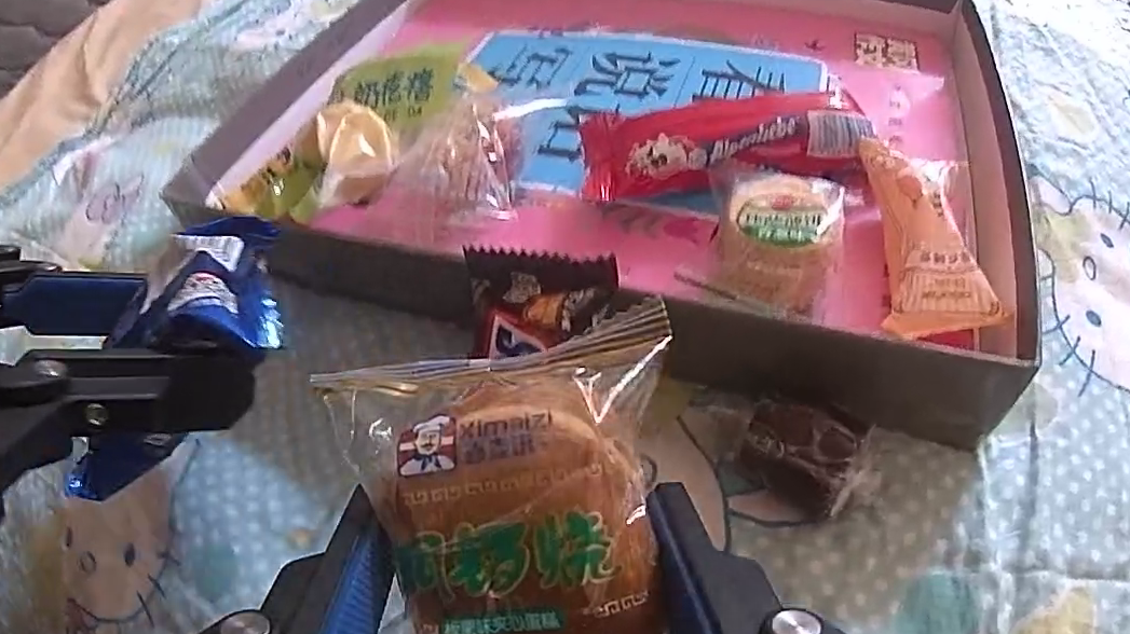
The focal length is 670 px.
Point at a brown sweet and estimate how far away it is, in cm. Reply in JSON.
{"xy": [528, 552], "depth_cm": 9.3}
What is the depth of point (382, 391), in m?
0.12
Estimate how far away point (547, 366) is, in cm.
11.3
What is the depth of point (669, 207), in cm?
21.6
